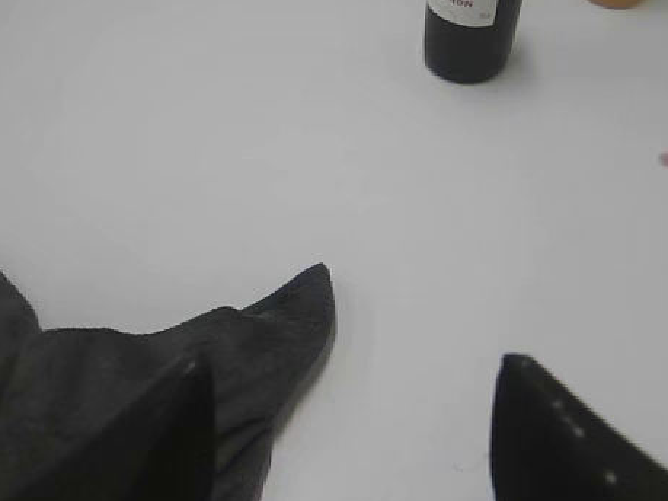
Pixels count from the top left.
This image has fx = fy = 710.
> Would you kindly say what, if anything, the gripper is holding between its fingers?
The gripper isn't holding anything between its fingers.
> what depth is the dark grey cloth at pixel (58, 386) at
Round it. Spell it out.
thirty centimetres
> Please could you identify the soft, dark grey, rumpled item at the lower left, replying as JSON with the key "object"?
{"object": "cloth"}
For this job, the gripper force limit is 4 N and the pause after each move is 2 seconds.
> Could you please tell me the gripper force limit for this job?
4 N
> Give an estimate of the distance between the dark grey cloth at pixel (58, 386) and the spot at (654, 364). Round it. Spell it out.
twenty-six centimetres
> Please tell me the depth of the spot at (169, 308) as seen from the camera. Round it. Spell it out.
thirty-six centimetres
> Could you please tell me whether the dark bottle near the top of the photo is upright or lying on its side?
Upright
